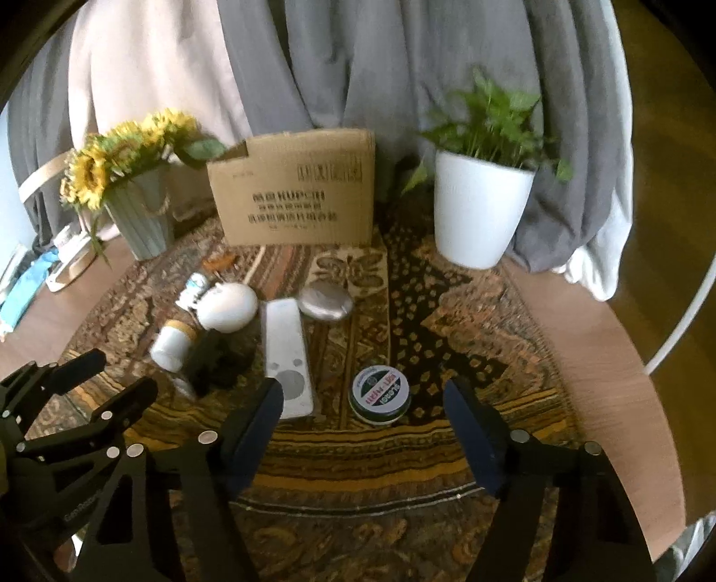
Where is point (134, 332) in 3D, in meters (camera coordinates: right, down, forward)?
(-0.288, 0.031, 0.258)

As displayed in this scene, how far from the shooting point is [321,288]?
0.281 metres

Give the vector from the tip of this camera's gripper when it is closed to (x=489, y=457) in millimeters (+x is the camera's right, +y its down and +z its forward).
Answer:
(36, 8, -63)

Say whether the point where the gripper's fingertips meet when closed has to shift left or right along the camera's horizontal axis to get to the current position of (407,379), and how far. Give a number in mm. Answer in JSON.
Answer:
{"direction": "right", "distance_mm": 34}

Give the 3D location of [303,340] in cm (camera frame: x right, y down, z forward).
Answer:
(-5.6, 3.0, 25.1)

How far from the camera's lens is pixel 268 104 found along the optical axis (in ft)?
1.134

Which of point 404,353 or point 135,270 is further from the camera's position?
point 135,270

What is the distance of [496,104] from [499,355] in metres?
0.268

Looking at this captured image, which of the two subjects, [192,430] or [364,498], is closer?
[364,498]

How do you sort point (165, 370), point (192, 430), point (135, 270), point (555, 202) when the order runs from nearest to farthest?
1. point (192, 430)
2. point (165, 370)
3. point (555, 202)
4. point (135, 270)

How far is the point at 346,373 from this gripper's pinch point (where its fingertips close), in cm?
11.0

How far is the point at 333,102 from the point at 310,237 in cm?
23.8

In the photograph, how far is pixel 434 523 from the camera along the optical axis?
13.8cm

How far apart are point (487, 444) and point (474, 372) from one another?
0.178m

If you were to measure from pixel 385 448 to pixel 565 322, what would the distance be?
0.278 meters

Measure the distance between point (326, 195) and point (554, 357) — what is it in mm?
337

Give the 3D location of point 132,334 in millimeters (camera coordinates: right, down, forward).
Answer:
(-291, 34, 256)

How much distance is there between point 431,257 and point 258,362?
0.266m

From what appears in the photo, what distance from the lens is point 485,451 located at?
6.9 centimetres

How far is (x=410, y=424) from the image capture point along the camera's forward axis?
0.198 meters

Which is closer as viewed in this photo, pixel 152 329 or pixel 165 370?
pixel 165 370

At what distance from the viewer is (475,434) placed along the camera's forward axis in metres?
0.078

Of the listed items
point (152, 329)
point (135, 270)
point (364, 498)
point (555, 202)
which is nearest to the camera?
point (364, 498)

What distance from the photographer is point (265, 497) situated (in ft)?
0.494

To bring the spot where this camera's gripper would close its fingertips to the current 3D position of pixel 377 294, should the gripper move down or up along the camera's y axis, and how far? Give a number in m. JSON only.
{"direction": "up", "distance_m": 0.052}

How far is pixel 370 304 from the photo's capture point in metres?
0.302

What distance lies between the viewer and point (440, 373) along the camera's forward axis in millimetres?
235
